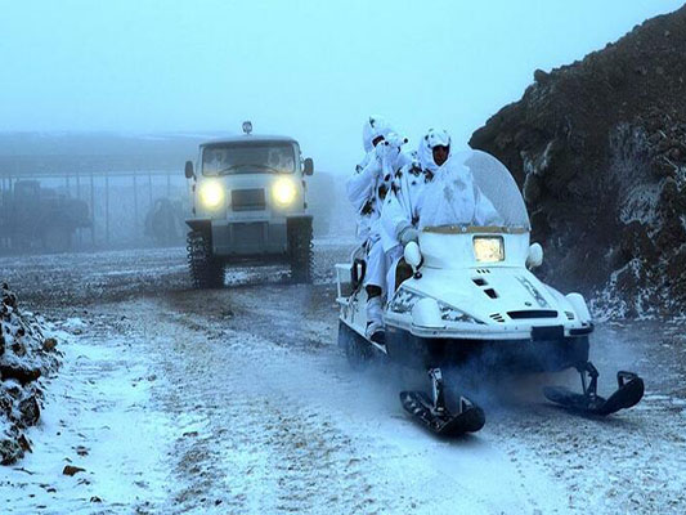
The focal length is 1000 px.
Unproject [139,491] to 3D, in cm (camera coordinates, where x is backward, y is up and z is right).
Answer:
(-518, -121, -105)

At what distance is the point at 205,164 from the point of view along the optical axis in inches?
738

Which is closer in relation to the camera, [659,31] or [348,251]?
[659,31]

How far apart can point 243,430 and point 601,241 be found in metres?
7.85

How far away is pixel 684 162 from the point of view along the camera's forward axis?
12.7 meters

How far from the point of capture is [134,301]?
1591 cm

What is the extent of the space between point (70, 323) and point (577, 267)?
6588mm

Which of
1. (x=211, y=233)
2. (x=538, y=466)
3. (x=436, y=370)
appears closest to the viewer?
(x=538, y=466)

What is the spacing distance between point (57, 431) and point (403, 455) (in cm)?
228

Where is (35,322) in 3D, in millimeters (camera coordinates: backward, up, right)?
(-11379, -739, -3495)

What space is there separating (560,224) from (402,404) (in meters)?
7.65

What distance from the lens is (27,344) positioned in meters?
8.15

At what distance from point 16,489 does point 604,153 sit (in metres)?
10.5

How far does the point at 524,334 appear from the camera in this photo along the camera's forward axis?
19.9 ft

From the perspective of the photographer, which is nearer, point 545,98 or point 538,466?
point 538,466

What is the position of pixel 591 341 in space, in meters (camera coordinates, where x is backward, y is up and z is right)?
(-9.89, -0.83, 2.45)

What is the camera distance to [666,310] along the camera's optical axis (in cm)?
1127

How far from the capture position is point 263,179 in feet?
61.1

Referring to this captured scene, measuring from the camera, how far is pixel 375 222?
29.0 ft

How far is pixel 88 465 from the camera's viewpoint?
5666mm

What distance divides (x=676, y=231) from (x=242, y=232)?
8.90 meters

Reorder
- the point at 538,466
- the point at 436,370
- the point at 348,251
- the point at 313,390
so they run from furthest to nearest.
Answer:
1. the point at 348,251
2. the point at 313,390
3. the point at 436,370
4. the point at 538,466

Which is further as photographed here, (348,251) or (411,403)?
(348,251)
